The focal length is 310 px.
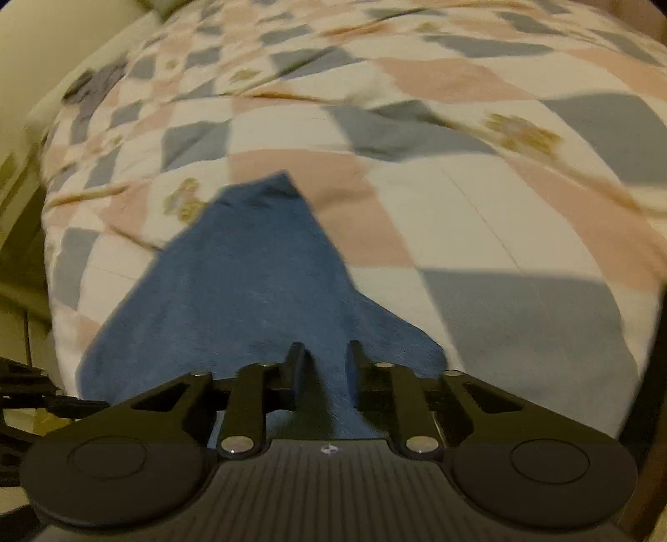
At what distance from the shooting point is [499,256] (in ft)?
0.651

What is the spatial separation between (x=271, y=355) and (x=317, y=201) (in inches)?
6.20

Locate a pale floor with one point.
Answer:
(16, 259)

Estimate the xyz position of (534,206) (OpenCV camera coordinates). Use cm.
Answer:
(15.9, -6.3, 20.6)

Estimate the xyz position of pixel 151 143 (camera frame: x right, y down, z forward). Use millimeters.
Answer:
(-321, -247, 432)

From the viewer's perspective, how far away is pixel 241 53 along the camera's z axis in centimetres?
55.5

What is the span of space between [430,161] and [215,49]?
0.789m

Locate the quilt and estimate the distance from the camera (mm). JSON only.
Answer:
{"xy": [479, 217], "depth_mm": 218}

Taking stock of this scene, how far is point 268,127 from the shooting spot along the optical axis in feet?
1.131

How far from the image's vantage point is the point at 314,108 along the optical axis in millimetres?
346

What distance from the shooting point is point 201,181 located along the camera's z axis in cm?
32.2

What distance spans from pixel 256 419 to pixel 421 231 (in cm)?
19.7

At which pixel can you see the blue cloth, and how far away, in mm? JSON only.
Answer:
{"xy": [249, 284], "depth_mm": 213}

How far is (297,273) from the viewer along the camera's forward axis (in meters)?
0.208

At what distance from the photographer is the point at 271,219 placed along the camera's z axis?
0.784ft

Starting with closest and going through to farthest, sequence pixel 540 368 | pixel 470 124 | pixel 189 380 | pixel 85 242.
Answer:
pixel 189 380 → pixel 540 368 → pixel 470 124 → pixel 85 242

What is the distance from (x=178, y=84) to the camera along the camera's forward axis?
1.944 ft

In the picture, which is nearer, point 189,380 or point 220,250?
point 189,380

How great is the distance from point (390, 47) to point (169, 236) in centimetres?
42.9

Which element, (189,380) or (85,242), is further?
(85,242)
